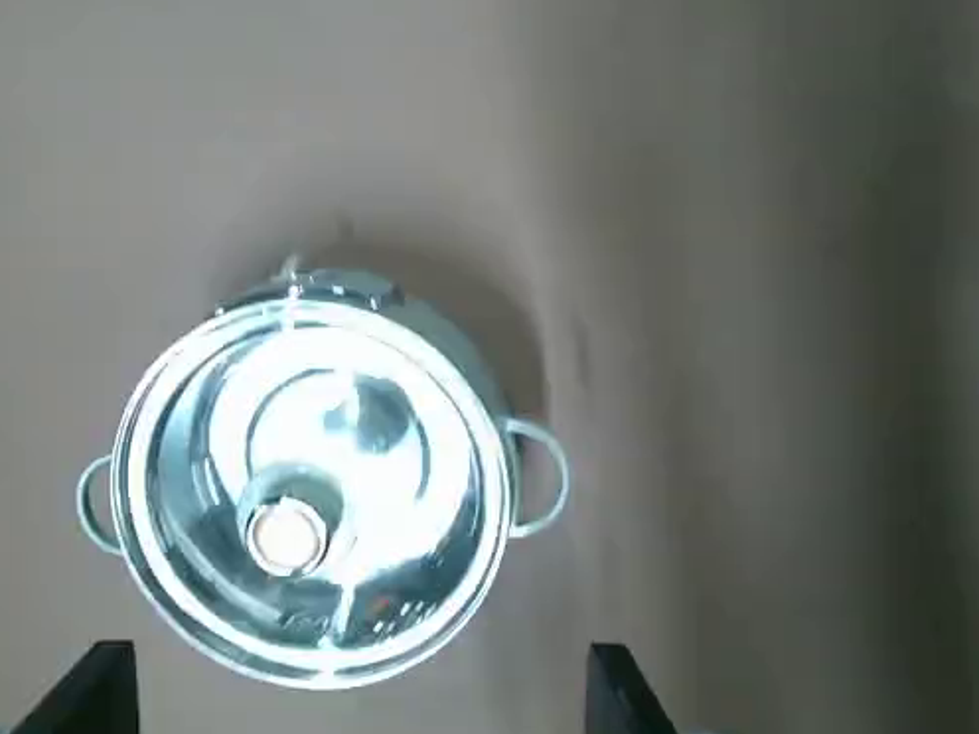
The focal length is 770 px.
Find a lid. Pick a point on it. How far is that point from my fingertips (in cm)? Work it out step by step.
Where the fingertips would meet: at (367, 653), depth ≈ 15.6 cm
Lid: at (310, 494), depth ≈ 42.0 cm
Forward = object depth - fingertip depth = 42.0 - 15.6 = 26.4 cm
Right of the fingertips ≈ -4.5 cm
Down from the fingertips ≈ -0.2 cm
Straight-line distance = sqrt(forward^2 + right^2 + down^2) = sqrt(26.4^2 + (-4.5)^2 + (-0.2)^2) = 26.8 cm
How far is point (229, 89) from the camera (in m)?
0.536
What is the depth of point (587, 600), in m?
0.595
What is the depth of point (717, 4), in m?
0.500
